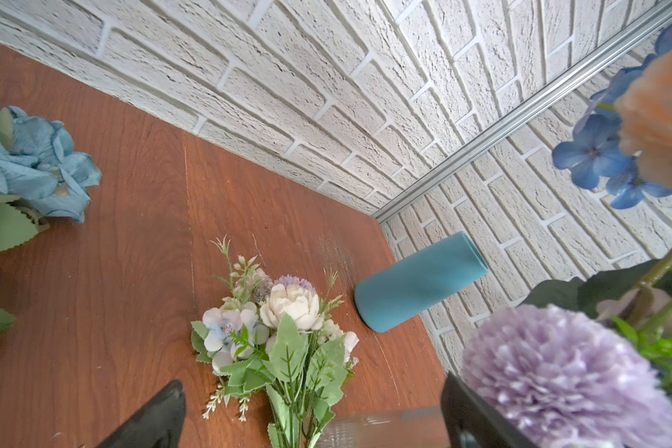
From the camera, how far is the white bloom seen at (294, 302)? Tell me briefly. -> Maybe 23 cm.
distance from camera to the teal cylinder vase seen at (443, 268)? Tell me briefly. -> Estimated at 40 cm.
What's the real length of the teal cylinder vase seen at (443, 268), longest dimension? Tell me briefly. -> I'd say 22 cm.
